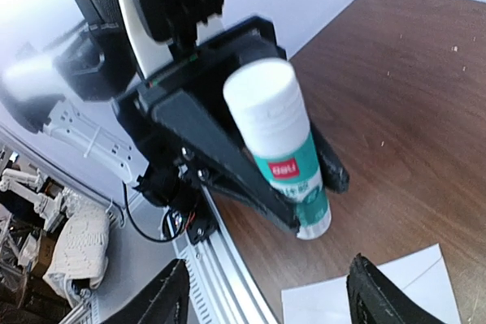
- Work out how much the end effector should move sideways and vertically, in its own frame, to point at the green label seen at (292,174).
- 0.3 inches right / 1.2 inches up
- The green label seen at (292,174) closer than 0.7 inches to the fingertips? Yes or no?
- no
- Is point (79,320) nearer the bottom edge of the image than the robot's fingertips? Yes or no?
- yes
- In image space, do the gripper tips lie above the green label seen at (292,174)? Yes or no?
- no
